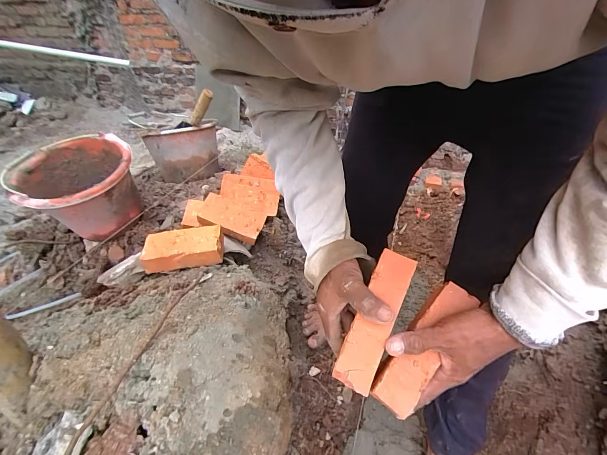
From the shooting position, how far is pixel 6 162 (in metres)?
1.877

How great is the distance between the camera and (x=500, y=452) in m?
0.589

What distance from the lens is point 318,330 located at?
2.752ft

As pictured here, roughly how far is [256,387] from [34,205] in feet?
2.355

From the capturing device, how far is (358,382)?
335 mm

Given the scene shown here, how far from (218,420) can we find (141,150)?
1683 millimetres

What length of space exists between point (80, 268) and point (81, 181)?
259mm

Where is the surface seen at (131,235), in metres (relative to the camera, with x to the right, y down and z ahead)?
(-0.484, 0.024, 0.912)

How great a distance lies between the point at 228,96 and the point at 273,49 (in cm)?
172.1

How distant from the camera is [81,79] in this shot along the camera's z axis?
2.254m

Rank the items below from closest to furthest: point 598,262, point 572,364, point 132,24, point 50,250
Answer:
point 598,262 → point 572,364 → point 50,250 → point 132,24

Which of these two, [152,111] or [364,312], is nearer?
[364,312]

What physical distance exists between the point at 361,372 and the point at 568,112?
15.35 inches

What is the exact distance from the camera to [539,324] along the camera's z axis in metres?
0.293

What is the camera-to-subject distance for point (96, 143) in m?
0.917

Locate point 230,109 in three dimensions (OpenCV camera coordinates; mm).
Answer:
(-424, -684, 1867)

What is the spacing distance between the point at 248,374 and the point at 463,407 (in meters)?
0.410

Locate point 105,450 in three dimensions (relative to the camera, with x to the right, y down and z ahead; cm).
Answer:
(-19.9, 22.3, 32.5)

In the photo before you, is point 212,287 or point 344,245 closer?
point 344,245

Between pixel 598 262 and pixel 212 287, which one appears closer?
pixel 598 262

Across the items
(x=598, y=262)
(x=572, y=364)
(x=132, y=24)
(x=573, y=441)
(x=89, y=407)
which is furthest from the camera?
(x=132, y=24)

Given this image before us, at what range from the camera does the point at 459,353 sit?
0.330m

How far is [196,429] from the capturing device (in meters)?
0.332
